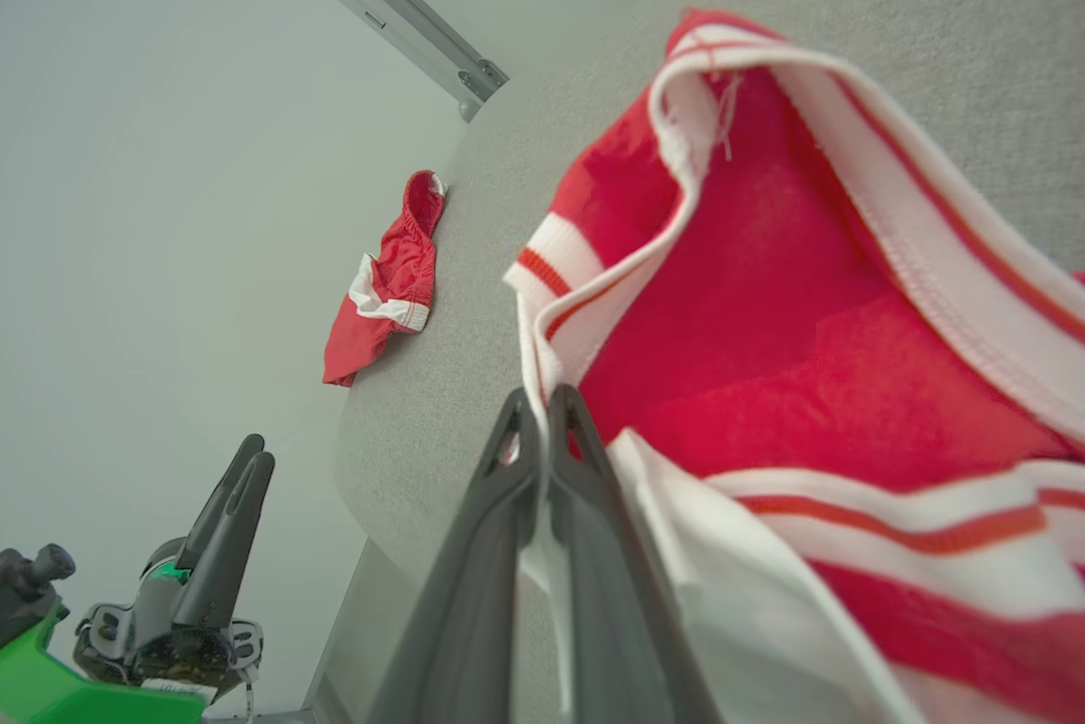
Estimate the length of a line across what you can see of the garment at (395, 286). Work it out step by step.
Real size ≈ 23.3 cm
Edge pixels: (351, 385), (442, 183)
Size in the image = √((442 − 351)² + (385 − 183)²) = 222 px
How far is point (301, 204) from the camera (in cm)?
81.9
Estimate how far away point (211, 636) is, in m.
0.227
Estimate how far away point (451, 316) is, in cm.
40.6
